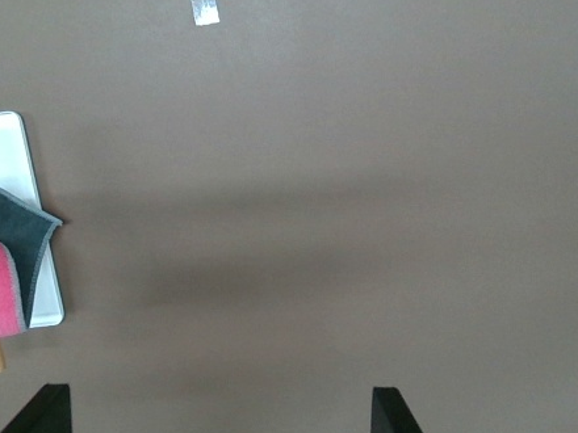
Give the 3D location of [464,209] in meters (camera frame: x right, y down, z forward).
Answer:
(0.192, -0.008, 0.573)

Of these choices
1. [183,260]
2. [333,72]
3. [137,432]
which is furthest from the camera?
[137,432]

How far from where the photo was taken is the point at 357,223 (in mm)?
568

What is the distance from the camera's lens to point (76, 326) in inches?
22.48

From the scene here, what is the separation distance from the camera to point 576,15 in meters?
0.532

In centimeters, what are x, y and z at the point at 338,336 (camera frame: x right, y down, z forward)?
(5.6, 13.9, 59.9)

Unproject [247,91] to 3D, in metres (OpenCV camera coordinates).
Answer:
(-0.043, -0.130, 0.523)

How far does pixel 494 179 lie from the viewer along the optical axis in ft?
1.862

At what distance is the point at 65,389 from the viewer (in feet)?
0.494

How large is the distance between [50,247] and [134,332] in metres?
0.135

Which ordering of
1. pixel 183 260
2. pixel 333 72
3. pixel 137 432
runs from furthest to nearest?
pixel 137 432 → pixel 183 260 → pixel 333 72

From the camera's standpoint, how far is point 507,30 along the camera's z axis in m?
0.530

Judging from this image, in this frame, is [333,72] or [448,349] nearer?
[333,72]

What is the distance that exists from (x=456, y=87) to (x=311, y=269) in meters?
0.248

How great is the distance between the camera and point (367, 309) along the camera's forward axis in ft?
1.948

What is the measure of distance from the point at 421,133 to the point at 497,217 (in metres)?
0.131

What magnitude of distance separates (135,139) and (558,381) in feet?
1.875

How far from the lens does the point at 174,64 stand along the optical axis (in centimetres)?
51.0

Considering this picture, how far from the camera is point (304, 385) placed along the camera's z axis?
2.007 ft

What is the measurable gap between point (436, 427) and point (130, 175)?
0.474 metres

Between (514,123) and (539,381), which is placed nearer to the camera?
(514,123)

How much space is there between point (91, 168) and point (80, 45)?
127 millimetres
